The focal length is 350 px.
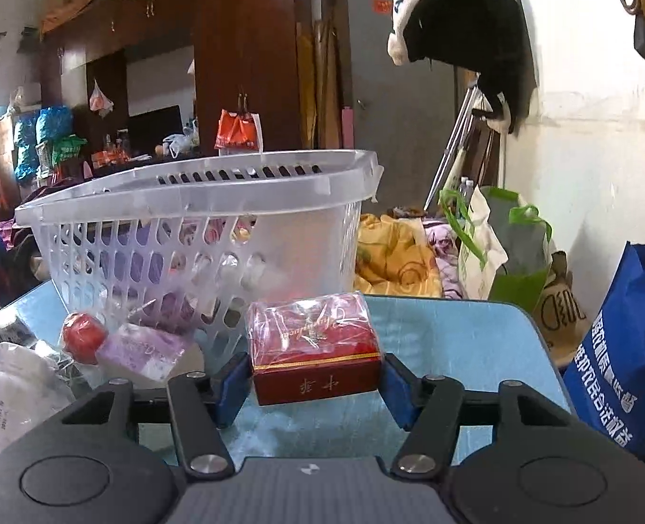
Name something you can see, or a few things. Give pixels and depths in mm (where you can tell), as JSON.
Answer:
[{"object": "blue desk", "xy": [462, 334], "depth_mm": 253}, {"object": "red cellophane-wrapped box", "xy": [315, 349], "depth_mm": 132}, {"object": "clear plastic lattice basket", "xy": [206, 225]}]

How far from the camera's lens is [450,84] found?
2233 millimetres

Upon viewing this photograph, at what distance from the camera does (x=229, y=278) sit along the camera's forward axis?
19.1 cm

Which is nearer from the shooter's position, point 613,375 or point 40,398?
point 40,398

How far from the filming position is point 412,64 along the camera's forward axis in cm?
221.2

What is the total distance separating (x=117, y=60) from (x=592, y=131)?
3548 mm

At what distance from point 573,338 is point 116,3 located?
356.0 centimetres

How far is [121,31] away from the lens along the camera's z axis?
210.5 cm

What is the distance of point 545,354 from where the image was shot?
0.218 m

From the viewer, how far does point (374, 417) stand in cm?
18.3

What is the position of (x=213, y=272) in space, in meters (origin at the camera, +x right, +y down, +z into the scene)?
(-0.061, 0.005, 0.191)

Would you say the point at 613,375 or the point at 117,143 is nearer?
the point at 613,375

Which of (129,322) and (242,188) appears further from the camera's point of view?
(129,322)

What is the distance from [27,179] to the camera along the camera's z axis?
7.608 feet

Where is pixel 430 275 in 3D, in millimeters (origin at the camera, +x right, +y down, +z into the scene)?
(275, 33, 877)

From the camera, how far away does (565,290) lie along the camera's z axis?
743 mm

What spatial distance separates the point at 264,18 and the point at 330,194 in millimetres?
2462

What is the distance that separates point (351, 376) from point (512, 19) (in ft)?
4.312
